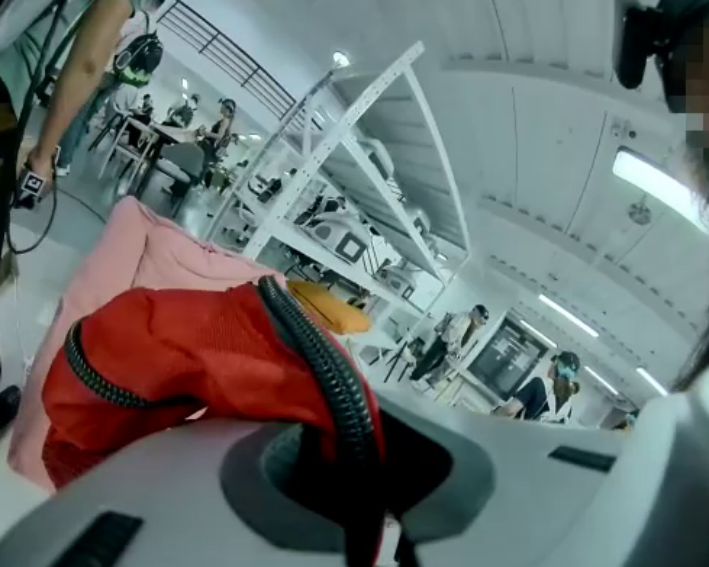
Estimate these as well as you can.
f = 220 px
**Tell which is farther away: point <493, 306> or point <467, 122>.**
Point <493, 306>

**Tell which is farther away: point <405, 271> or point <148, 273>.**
Point <405, 271>

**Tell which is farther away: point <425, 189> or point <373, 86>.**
Point <425, 189>

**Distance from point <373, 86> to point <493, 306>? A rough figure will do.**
Roughly 5.6 meters

